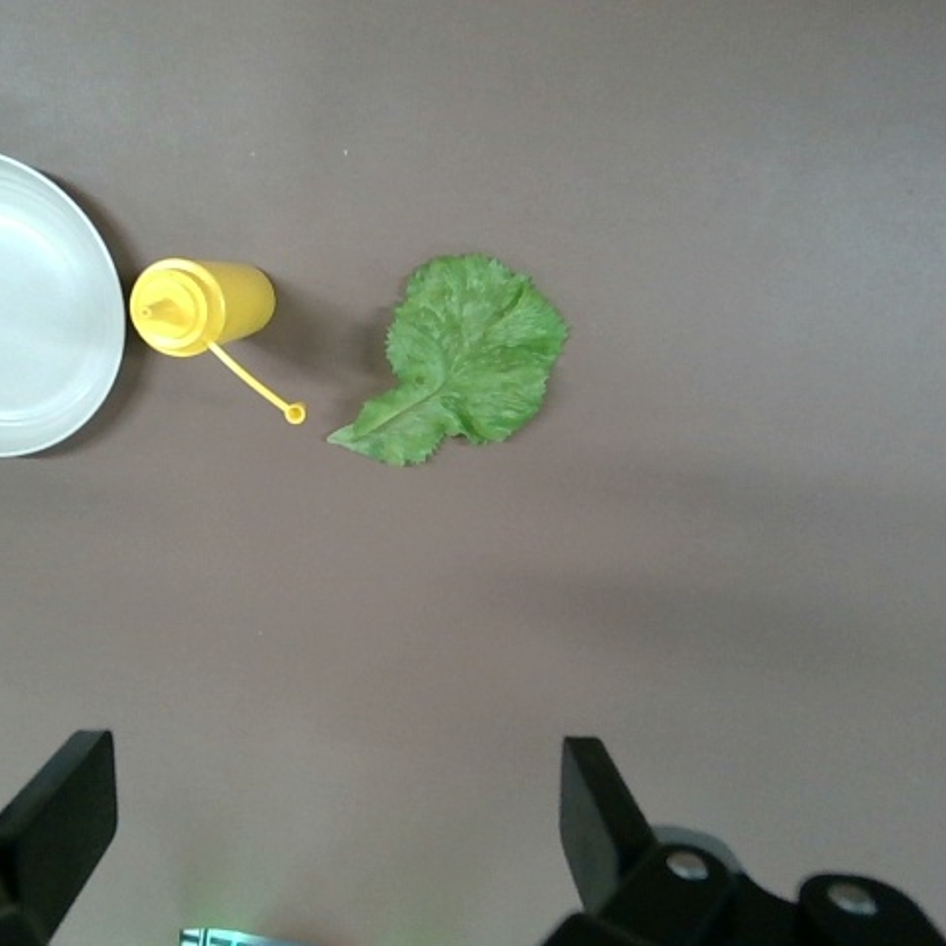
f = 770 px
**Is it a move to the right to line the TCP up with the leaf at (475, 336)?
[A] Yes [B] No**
[A]

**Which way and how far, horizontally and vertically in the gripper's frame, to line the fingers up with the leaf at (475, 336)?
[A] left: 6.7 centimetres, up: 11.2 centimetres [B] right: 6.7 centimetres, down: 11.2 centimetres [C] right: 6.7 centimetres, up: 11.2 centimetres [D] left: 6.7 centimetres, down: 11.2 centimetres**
[C]

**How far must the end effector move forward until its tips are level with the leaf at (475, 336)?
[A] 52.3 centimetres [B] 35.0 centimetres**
[B]

